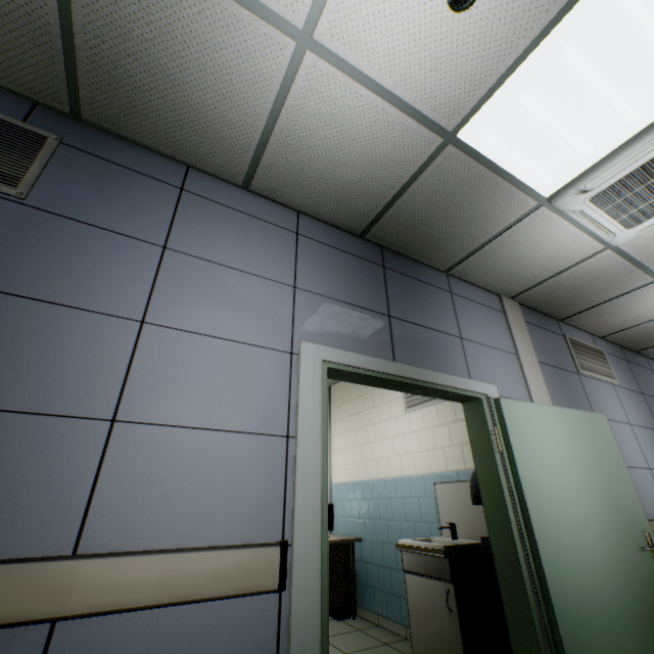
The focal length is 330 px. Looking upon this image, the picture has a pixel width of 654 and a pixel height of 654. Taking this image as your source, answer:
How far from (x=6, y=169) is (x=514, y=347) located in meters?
3.99

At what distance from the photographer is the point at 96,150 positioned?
192 cm

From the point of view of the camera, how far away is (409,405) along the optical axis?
4340 mm

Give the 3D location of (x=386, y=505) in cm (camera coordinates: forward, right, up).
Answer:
(430, 79, -234)

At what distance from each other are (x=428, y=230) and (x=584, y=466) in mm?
2355

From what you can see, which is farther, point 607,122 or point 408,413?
point 408,413

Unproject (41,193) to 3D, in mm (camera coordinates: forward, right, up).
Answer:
(1660, -1450, 677)

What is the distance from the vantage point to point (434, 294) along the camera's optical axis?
3.01m

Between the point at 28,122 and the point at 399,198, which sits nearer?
the point at 28,122

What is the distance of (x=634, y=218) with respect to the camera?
8.32 ft

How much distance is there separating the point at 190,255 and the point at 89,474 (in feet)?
3.93

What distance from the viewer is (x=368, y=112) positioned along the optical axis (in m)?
1.89

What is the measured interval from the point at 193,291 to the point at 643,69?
2.67m

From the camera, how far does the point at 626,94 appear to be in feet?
5.96

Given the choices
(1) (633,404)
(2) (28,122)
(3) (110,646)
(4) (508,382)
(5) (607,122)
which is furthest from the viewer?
(1) (633,404)

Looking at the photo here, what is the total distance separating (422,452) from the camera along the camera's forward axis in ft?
13.0

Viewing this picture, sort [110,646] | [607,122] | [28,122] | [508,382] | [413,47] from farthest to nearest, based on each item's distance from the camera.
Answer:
1. [508,382]
2. [607,122]
3. [28,122]
4. [413,47]
5. [110,646]

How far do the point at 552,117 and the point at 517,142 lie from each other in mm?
198

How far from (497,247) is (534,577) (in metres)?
2.47

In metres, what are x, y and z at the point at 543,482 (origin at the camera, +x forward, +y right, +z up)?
(2.46, 1.62, -1.17)

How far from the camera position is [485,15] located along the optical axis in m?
1.52

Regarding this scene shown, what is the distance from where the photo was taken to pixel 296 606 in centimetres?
143

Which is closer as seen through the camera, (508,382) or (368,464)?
(508,382)
